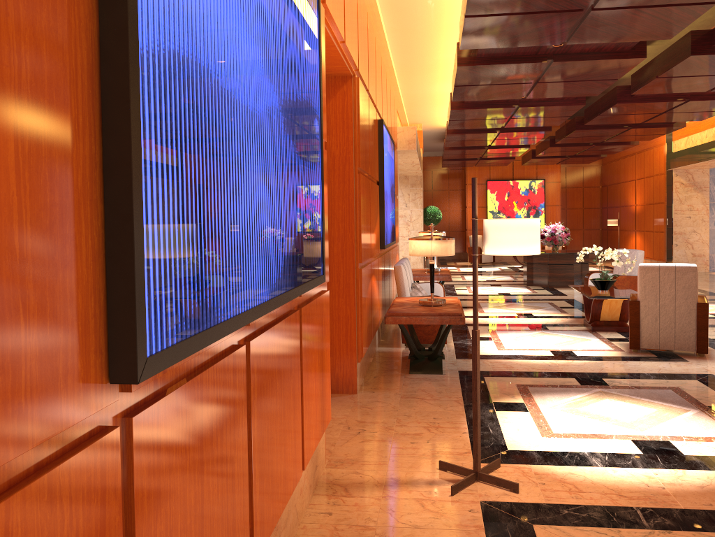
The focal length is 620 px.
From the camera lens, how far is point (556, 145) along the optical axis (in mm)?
15665

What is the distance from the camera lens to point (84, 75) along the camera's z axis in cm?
108

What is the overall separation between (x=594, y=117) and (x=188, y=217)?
11221mm

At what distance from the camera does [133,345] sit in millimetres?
1135

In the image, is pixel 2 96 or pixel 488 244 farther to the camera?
pixel 488 244

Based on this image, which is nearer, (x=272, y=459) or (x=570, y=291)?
(x=272, y=459)

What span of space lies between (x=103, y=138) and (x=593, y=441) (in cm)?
376

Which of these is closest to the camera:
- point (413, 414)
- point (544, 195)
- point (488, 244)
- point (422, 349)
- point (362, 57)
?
point (488, 244)

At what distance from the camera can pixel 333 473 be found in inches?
139

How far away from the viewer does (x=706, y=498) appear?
314cm

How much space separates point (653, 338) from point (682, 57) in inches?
133

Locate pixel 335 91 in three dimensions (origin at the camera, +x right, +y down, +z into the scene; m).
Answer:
(-0.18, -1.26, 5.10)

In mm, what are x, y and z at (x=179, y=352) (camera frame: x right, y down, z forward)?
(-381, 232, 1321)

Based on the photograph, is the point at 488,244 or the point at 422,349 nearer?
the point at 488,244

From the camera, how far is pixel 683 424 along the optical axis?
4288 mm

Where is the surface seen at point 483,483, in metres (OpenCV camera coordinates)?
(0.68, 1.30, 3.36)

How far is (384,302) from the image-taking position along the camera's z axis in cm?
750

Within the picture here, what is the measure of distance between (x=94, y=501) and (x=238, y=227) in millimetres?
838

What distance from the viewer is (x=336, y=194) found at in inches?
202

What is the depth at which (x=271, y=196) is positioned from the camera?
6.96 ft

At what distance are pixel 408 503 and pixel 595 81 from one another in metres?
6.90

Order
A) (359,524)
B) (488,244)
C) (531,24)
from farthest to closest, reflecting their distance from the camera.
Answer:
1. (531,24)
2. (488,244)
3. (359,524)

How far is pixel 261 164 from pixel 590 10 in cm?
467
